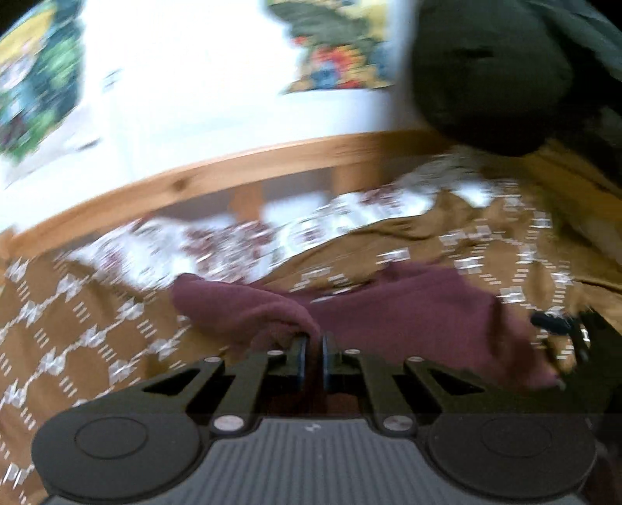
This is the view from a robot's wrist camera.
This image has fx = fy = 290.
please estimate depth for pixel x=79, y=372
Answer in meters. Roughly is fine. 0.24
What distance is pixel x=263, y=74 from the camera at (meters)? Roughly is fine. 0.43
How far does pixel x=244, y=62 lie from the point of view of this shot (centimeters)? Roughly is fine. 40
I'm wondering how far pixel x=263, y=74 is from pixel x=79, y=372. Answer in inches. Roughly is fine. 21
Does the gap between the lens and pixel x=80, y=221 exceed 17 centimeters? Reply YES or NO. YES
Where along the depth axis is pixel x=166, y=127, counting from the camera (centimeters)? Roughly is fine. 42
